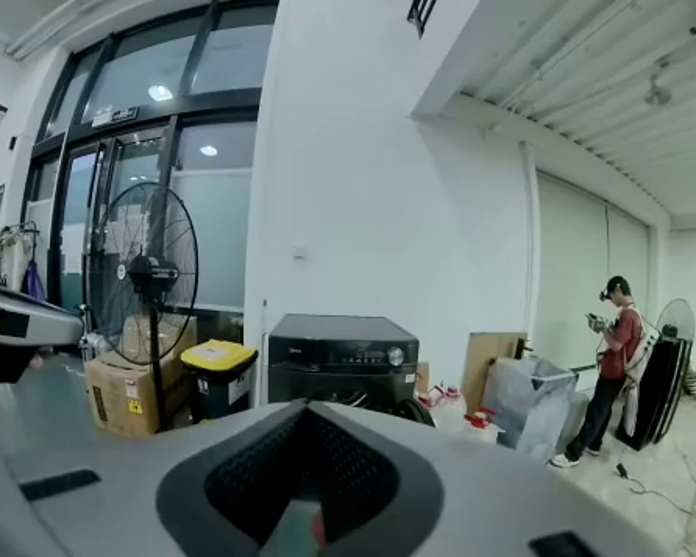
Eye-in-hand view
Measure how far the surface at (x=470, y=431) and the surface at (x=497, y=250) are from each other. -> 137.8cm
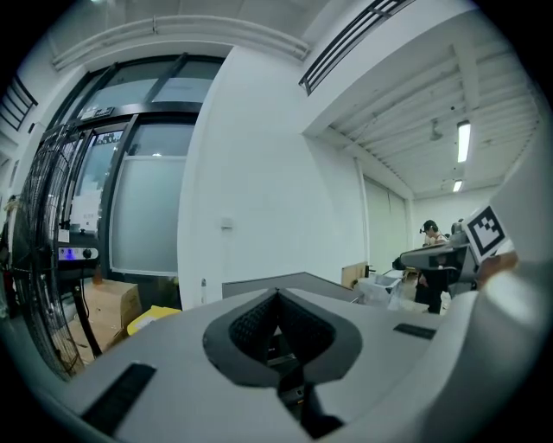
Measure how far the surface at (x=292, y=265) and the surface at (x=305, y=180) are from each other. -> 90.8cm
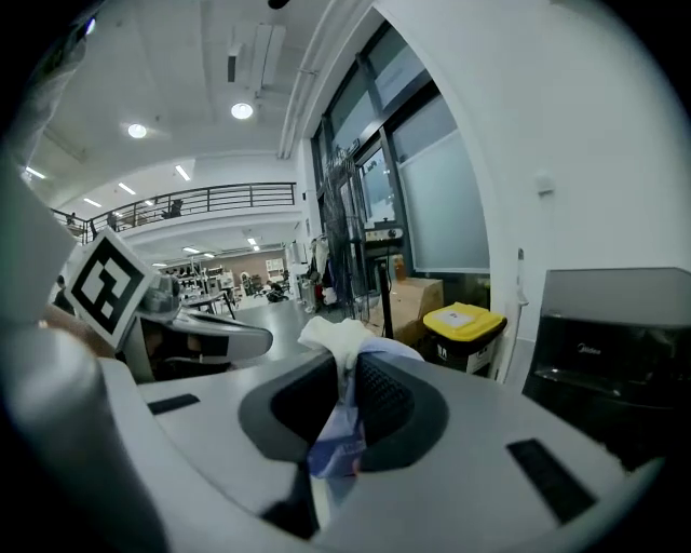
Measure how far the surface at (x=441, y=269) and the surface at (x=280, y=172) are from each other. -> 533.8cm
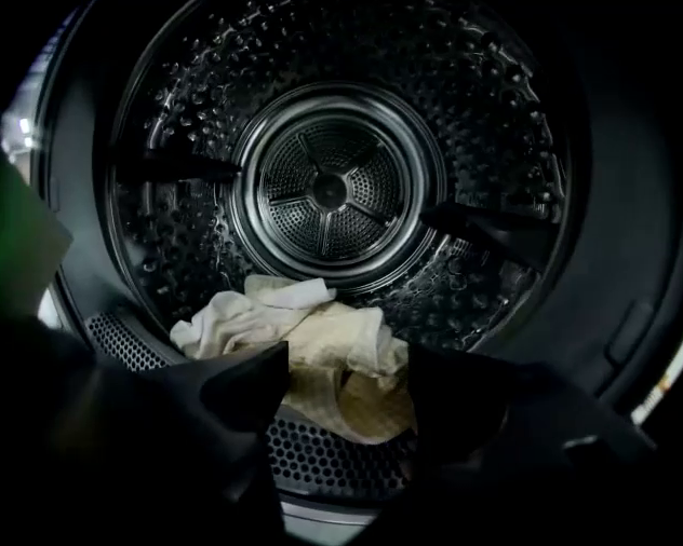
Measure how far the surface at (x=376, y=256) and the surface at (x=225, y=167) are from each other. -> 46.4cm
